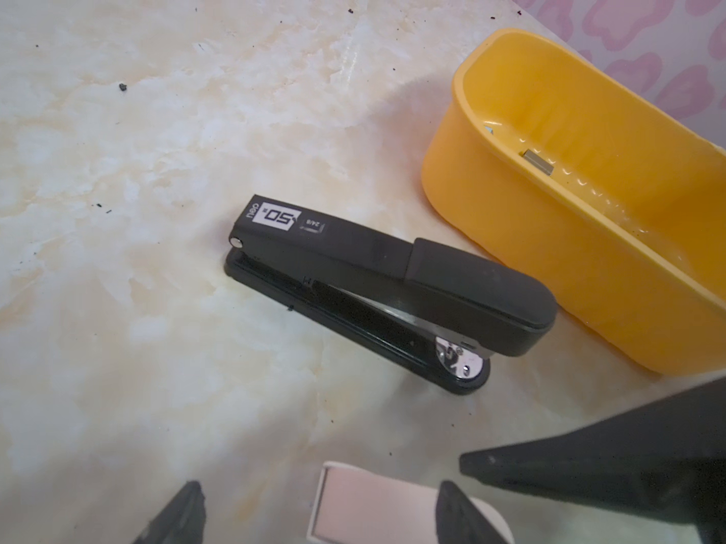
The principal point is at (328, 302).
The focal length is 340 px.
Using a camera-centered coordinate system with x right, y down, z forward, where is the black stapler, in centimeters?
3.0, -0.7, 14.9
